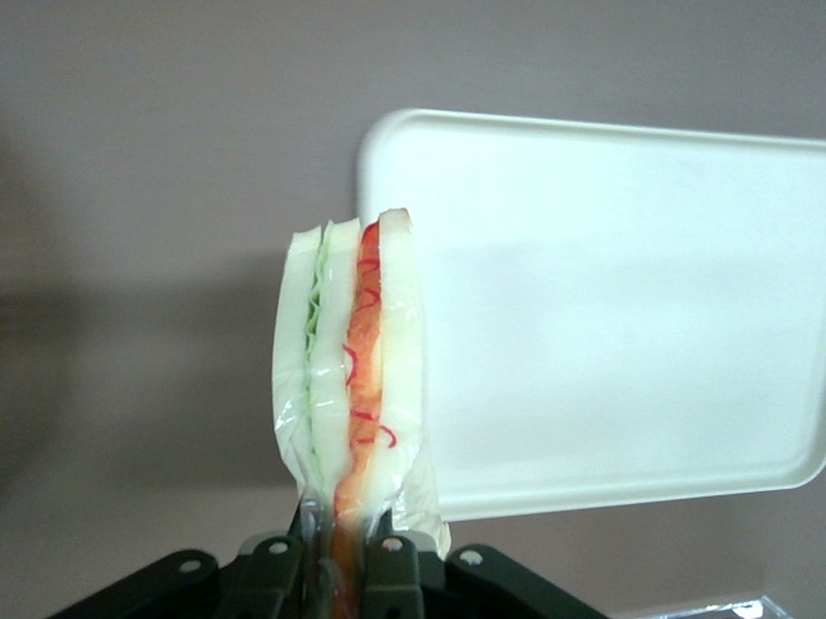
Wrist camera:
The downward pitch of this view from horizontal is 76 degrees.
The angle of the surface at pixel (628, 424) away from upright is 90 degrees.
